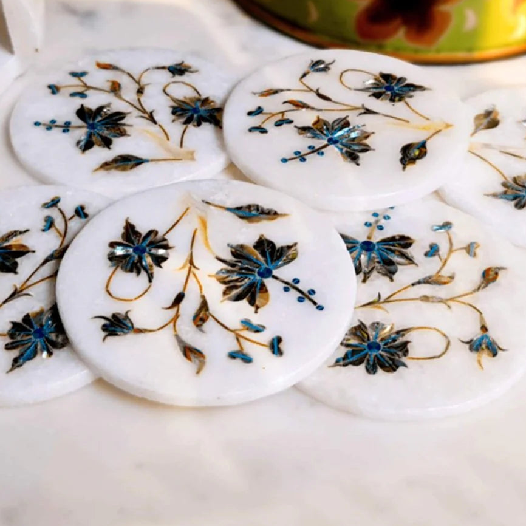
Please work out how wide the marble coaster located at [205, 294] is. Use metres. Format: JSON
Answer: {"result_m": 0.099}
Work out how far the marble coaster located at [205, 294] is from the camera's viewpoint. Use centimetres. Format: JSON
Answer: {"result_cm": 43.4}
